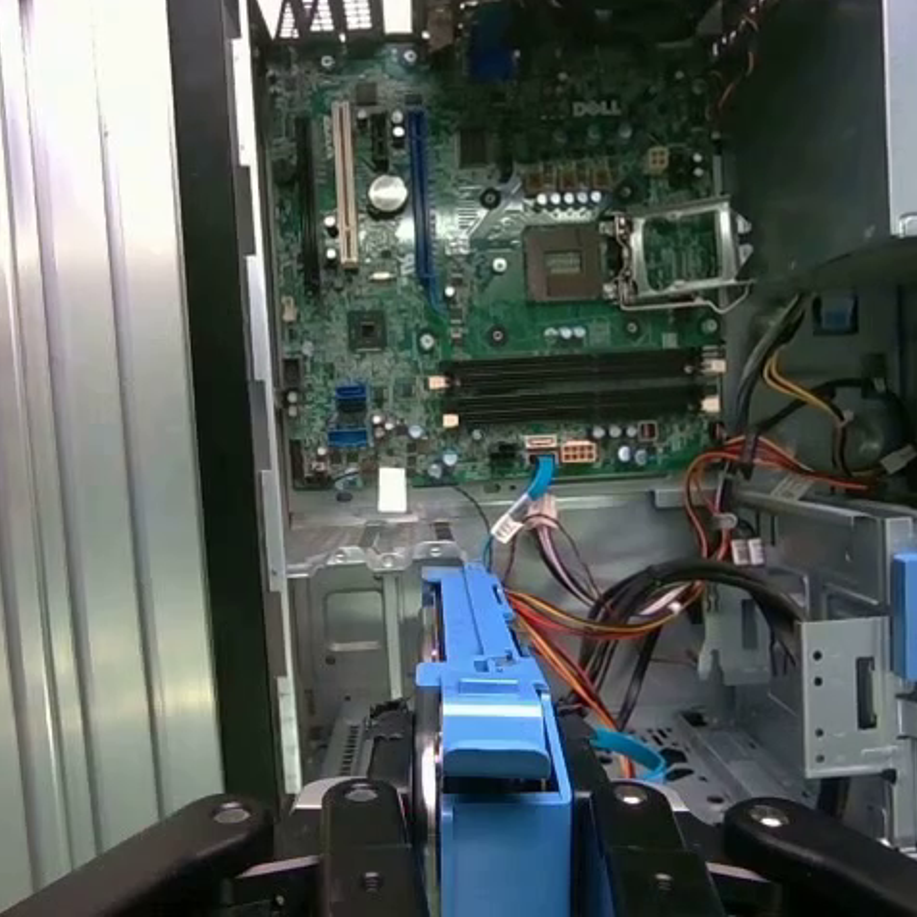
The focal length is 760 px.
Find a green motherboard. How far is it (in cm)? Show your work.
Position in the image: (459, 340)
Edges: (488, 66), (505, 476)
Size in the image = √((505 - 488)² + (476 - 66)²) = 410 px
Actual size ≈ 22.3 cm
Distance = focal length · actual size / size in the image = 760 · 22.3 / 410 = 41.3 cm
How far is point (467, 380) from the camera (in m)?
0.415
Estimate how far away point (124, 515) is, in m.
0.440
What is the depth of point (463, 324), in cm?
42.0
